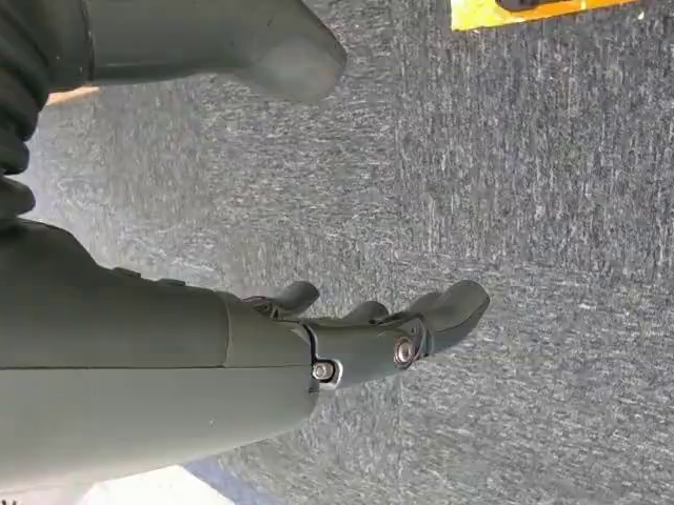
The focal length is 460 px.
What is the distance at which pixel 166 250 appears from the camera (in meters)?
1.088

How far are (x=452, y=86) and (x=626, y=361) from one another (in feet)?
1.259

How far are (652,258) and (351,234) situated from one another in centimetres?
40.1

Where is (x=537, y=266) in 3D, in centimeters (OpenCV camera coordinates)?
(24.3, 1.7, 53.9)

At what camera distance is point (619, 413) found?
518 millimetres

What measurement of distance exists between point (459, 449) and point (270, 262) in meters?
0.454

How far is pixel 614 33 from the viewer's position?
17.18 inches

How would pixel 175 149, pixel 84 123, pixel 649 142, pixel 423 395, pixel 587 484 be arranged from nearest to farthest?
pixel 649 142 → pixel 587 484 → pixel 423 395 → pixel 175 149 → pixel 84 123

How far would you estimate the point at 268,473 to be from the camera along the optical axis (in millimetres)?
1010

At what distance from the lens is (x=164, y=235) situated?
3.543 ft

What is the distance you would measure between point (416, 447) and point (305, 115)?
56.0 cm

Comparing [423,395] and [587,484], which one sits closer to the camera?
[587,484]

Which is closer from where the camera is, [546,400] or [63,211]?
[546,400]

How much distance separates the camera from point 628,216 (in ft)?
1.529

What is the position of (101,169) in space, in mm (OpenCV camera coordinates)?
(-606, -214, 1205)

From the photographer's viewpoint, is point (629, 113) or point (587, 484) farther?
point (587, 484)

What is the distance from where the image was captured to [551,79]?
482 mm

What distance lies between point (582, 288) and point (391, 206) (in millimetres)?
274

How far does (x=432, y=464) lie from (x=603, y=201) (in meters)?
0.479

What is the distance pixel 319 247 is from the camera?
0.765 m

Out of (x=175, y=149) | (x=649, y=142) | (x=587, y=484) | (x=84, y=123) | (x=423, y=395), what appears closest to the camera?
(x=649, y=142)

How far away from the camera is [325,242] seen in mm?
752

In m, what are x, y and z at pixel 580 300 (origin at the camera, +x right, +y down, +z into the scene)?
(0.285, 0.056, 0.516)
